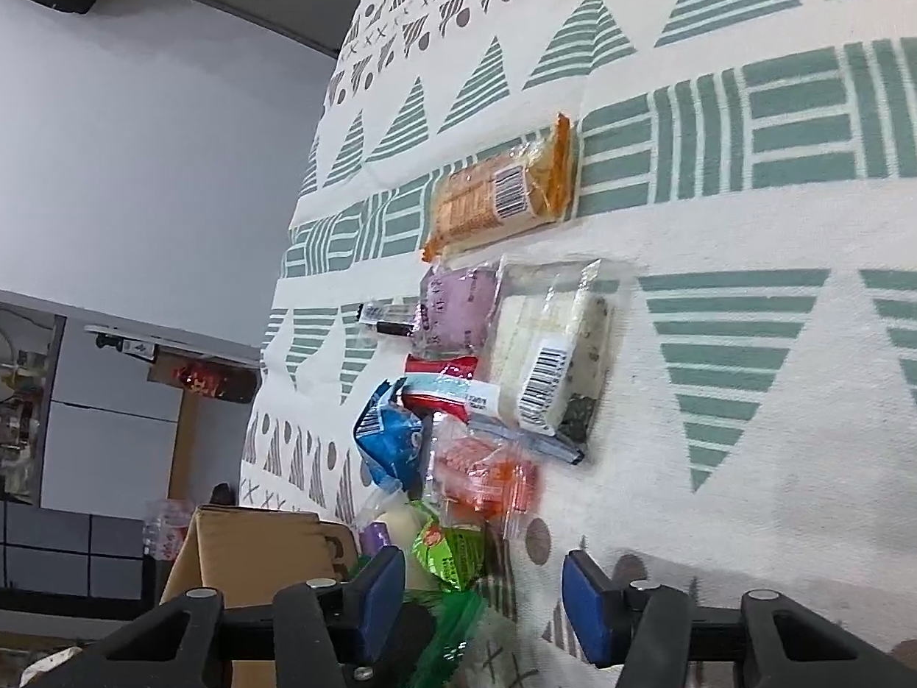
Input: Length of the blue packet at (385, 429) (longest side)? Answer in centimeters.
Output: 5.2
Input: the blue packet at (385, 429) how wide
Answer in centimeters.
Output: 3.3
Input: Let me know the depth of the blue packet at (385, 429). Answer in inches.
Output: 10.4
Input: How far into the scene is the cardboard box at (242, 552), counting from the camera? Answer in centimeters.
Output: 26.5
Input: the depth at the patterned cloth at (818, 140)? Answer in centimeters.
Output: 13.4
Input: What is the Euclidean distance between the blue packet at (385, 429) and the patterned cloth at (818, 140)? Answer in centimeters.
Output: 22.3
